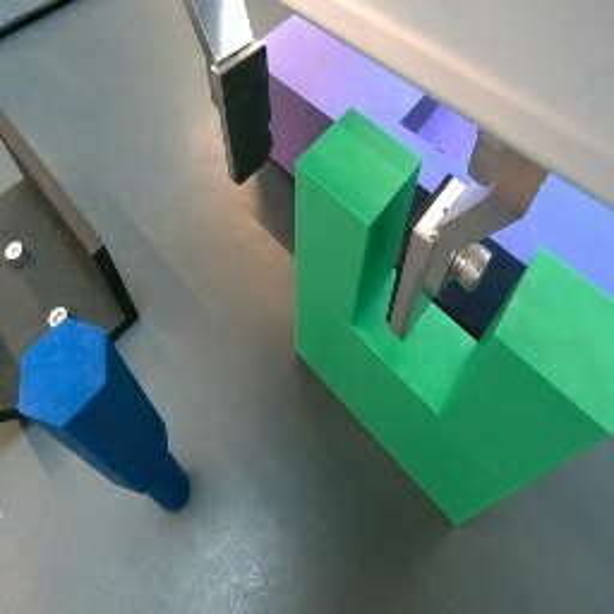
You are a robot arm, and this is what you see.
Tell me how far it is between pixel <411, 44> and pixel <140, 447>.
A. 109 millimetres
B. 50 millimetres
A

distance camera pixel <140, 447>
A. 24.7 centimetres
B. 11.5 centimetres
B

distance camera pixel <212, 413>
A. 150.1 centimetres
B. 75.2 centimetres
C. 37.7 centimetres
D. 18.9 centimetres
D

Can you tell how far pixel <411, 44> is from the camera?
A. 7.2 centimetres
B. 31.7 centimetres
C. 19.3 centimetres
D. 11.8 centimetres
A

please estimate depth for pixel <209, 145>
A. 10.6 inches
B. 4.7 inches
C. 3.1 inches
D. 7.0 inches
A

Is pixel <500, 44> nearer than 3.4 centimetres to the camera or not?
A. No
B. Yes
A

